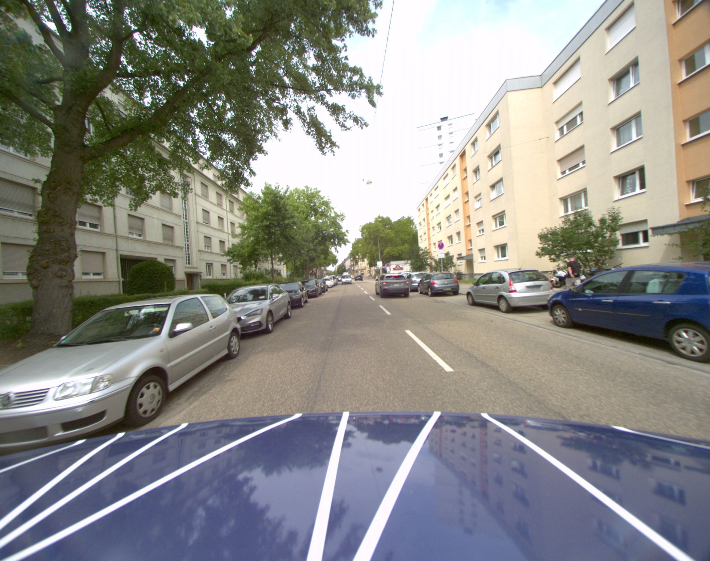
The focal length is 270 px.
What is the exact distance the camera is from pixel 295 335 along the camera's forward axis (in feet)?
25.5

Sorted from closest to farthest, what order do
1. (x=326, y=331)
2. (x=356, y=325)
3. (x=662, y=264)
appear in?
(x=326, y=331), (x=356, y=325), (x=662, y=264)

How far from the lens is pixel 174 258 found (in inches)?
930

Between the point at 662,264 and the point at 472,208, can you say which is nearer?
the point at 662,264

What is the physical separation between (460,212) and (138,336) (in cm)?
3411

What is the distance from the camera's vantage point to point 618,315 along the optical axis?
530 cm

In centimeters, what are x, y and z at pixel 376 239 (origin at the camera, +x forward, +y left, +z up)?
(7839, -591, 1199)

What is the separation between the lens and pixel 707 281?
4243mm

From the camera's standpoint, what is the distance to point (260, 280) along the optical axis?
2762cm

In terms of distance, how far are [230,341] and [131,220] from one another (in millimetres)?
20459

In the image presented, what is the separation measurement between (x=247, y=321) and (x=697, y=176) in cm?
1933

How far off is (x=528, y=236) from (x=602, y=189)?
17.3 feet

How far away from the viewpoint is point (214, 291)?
23.3m

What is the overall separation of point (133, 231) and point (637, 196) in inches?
1242

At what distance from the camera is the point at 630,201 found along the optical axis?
14.9 meters

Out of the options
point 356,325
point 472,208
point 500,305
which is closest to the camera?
point 356,325

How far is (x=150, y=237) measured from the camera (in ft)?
68.3

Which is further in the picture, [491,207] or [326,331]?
[491,207]

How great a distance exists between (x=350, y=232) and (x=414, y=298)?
33.0 metres

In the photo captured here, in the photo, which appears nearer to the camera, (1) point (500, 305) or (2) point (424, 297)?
(1) point (500, 305)

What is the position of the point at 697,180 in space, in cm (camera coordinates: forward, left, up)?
(1240, -1510, 441)

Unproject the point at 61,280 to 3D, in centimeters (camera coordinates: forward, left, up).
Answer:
(659, 748, 0)

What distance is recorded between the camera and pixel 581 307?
6.19 m
